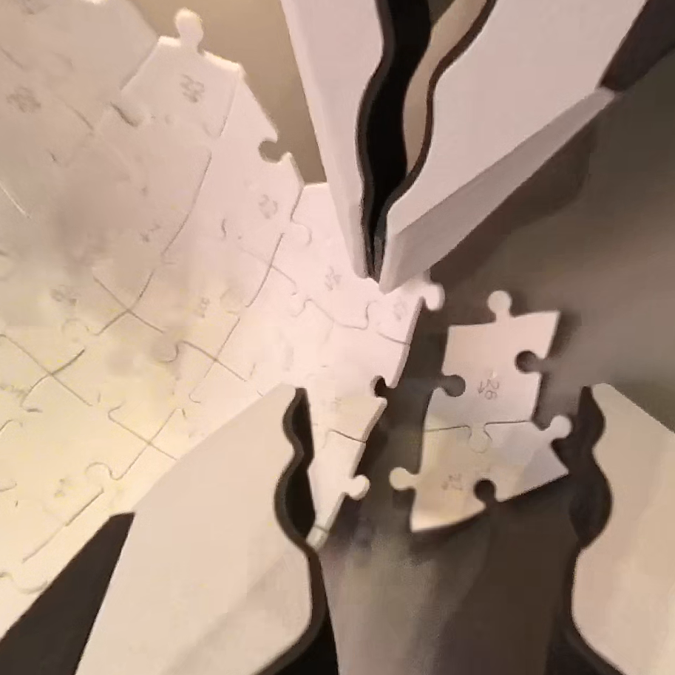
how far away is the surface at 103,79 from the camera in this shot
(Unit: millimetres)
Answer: about 138 millimetres
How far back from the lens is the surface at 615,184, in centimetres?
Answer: about 14.6 centimetres
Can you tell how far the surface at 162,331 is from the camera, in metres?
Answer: about 0.156 metres
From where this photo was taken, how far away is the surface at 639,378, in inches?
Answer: about 5.3 inches
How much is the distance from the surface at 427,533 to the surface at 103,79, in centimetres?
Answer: about 12.0 centimetres
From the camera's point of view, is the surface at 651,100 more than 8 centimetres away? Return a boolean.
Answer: true
